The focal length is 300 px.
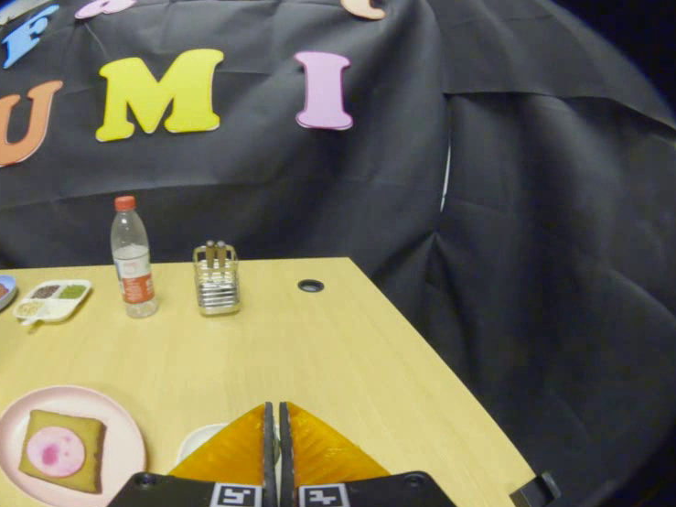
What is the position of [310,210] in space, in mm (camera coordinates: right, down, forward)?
(-81, -150, 897)

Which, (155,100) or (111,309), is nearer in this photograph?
(111,309)

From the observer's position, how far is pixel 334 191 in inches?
35.40

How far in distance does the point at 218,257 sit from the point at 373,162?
25.14 inches

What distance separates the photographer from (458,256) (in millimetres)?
894

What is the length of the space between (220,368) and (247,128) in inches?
28.09

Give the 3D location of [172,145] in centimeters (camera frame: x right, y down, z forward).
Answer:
(-44.3, -36.4, 67.8)

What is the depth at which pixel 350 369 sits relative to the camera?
382 mm

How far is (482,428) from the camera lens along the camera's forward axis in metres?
0.27

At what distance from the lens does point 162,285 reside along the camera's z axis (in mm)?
550

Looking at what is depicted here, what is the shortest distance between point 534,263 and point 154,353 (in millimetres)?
873

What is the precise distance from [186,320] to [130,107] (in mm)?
714

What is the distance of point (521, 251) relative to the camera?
2.277ft

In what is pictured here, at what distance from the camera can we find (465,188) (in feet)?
2.81

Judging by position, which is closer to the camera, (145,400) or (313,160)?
(145,400)

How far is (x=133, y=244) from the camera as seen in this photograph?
38.5 centimetres

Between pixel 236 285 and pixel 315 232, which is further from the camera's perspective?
pixel 315 232
